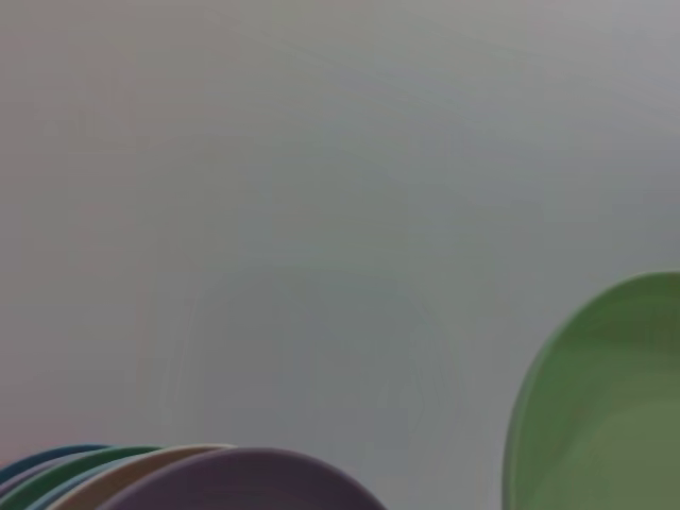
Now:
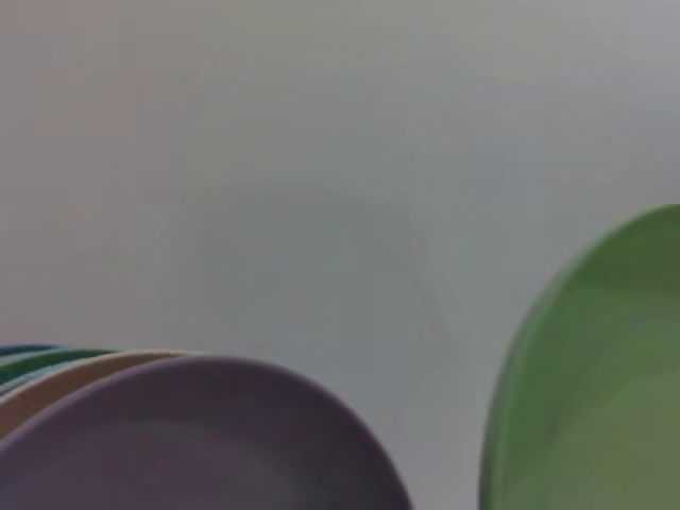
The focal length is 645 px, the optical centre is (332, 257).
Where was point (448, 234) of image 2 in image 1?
[453, 305]
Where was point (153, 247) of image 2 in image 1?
[181, 343]
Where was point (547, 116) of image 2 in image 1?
[534, 188]
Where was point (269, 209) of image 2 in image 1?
[284, 299]
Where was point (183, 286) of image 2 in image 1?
[211, 377]
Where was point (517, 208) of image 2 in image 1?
[516, 276]
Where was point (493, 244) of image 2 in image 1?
[496, 312]
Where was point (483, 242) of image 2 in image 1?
[487, 310]
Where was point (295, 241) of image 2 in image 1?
[311, 326]
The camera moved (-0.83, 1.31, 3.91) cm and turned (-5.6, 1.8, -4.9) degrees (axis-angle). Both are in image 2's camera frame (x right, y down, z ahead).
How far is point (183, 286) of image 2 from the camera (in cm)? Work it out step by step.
Match in image 1: (211, 377)
Lens distortion: small
With the camera's turn undone = (211, 377) rotated by (5.6, -1.8, 4.9) degrees = (184, 302)
Disparity in y = 302 - 286 = 16 px
Pixels from centre = 302 - 257 = 45 px
Depth = (focal length · move down - pixels from centre · move ahead) / disparity = (645 · 1.31 - 45 · 3.91) / 16 = (844.95 - 175.95) / 16 = 669 / 16 = 41.8 cm
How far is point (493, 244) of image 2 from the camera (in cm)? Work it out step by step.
Match in image 1: (496, 312)
Lens distortion: small
With the camera's turn undone = (496, 312) rotated by (5.6, -1.8, 4.9) degrees = (471, 261)
Disparity in x = 471 - 493 = -22 px
Pixels from centre = 471 - 332 = 139 px
Depth = (focal length · move right - pixels from centre · move ahead) / disparity = (645 · (-0.83) - 139 · 3.91) / (-22) = (-535.35 - 543.49) / (-22) = -1078.84 / (-22) = 49.0 cm
